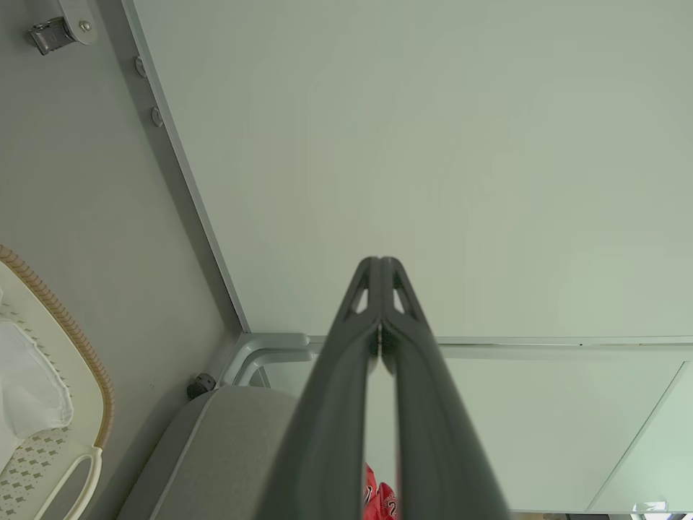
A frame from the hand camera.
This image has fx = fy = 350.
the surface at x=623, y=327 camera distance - 77.3 centimetres
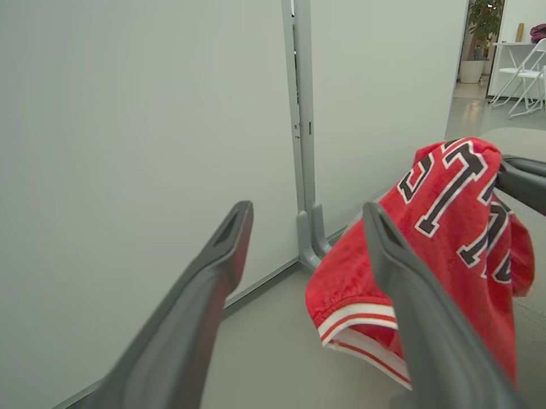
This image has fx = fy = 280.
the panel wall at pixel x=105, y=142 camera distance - 50.7 centimetres
